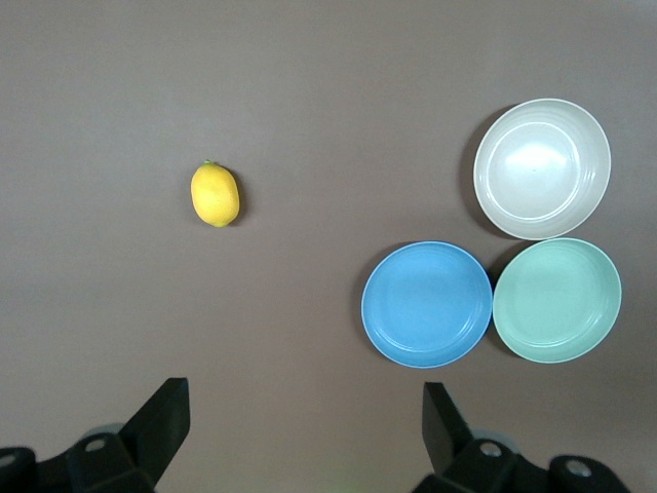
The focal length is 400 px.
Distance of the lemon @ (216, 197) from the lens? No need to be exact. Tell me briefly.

In camera coordinates, the lemon @ (216, 197) has a depth of 52 cm.

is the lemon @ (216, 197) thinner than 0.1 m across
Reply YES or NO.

YES

